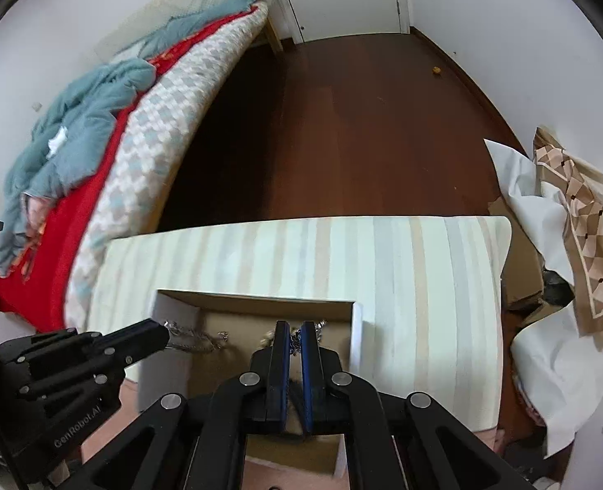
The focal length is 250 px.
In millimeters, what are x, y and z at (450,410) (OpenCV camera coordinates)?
(132, 140, 159)

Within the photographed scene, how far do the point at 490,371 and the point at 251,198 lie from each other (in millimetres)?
876

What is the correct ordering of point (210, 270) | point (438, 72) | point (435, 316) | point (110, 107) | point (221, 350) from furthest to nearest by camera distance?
point (438, 72), point (110, 107), point (210, 270), point (221, 350), point (435, 316)

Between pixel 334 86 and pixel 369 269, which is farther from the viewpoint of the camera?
pixel 334 86

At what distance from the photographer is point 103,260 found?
0.35 m

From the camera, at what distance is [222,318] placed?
0.25 m

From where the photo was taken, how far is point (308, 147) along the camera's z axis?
958mm

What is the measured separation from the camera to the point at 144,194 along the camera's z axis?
426mm

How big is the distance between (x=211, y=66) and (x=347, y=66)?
2.989 ft

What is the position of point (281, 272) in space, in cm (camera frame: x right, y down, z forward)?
(-2.1, 2.8, 25.7)

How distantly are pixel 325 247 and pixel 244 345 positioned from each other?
12.8 centimetres

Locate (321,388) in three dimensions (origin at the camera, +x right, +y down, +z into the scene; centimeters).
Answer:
(0.7, 4.4, 7.0)

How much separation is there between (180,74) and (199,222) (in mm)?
556

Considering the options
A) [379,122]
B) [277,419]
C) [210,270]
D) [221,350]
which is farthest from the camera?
[379,122]

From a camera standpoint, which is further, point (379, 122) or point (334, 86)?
point (334, 86)

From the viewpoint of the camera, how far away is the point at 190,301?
0.22 metres

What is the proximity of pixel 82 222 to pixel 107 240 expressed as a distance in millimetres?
84

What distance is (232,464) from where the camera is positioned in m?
0.04

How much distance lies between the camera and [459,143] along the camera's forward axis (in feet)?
2.65

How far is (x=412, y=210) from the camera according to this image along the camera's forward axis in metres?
0.74

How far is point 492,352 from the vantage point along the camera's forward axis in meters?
0.17

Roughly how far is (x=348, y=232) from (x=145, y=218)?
0.40 m

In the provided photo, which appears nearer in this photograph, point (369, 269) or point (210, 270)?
point (369, 269)
